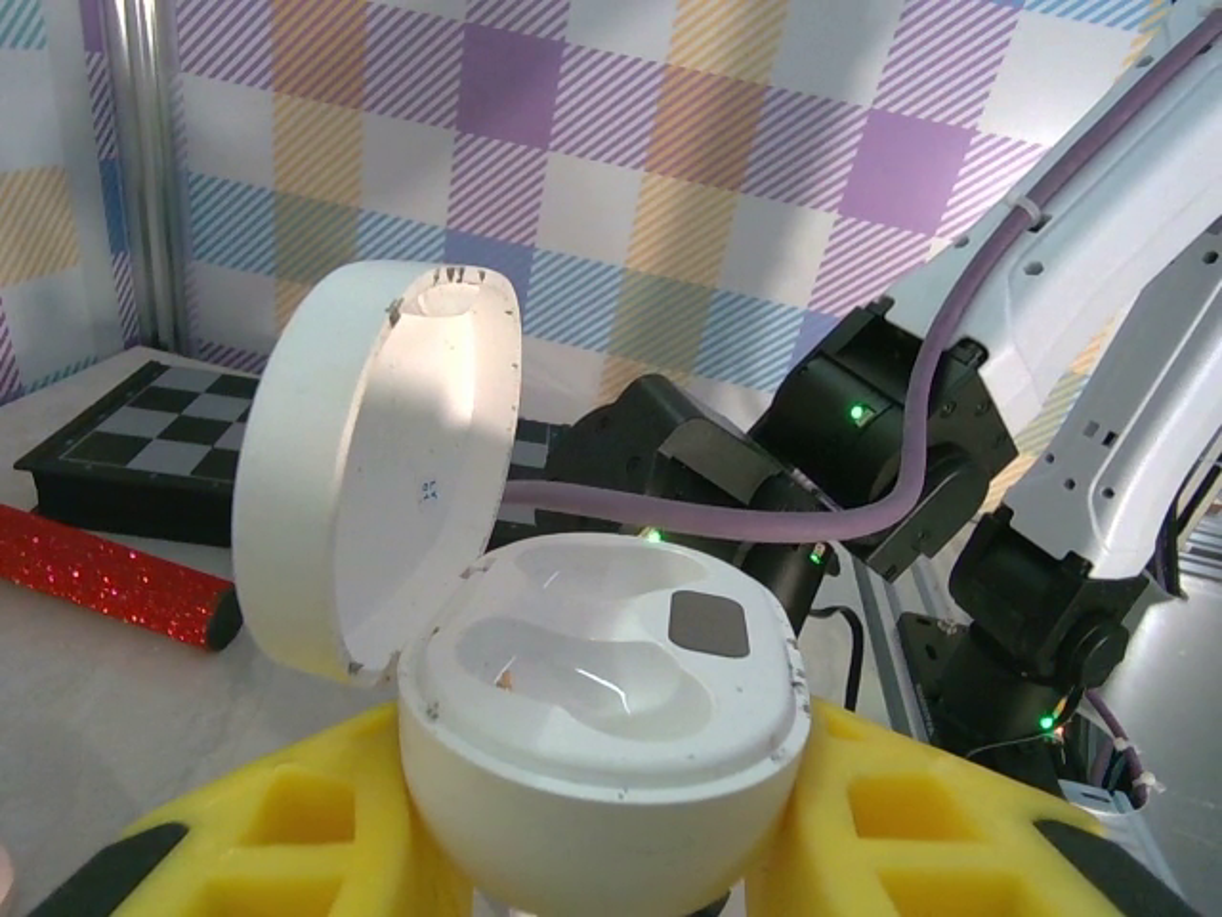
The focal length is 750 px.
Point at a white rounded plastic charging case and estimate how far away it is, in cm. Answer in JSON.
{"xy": [604, 705], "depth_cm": 7.2}
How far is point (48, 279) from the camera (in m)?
0.66
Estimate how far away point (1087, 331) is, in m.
0.28
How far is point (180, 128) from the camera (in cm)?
71.6
